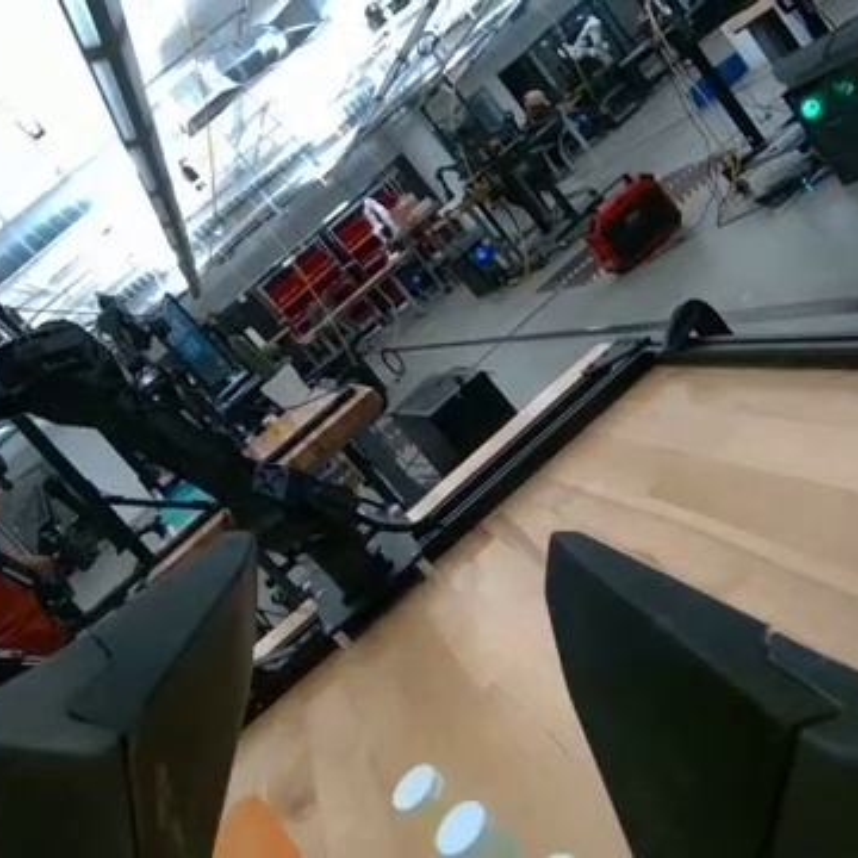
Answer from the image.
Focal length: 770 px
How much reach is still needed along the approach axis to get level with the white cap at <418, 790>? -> 19.6cm
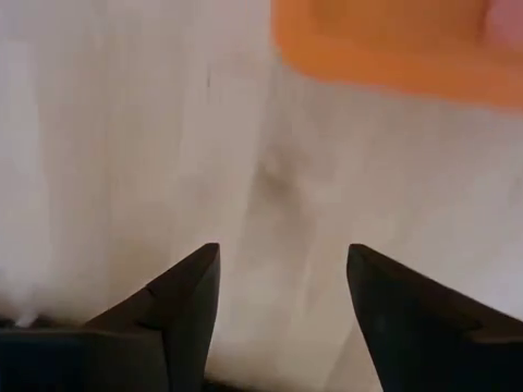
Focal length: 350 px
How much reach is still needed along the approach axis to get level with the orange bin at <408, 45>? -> 9.2cm
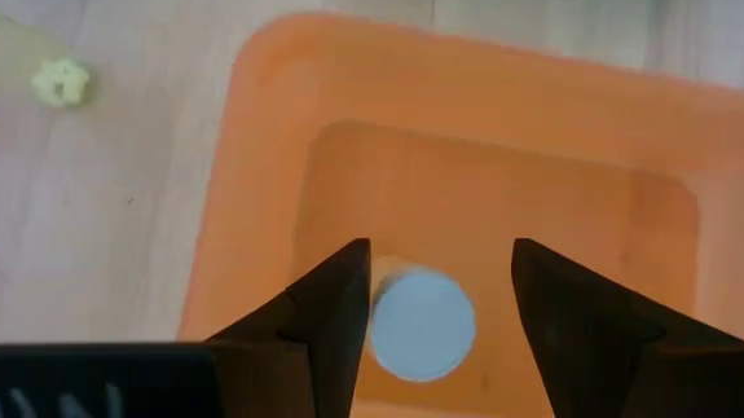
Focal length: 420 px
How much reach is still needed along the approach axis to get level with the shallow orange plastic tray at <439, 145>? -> 7.5cm
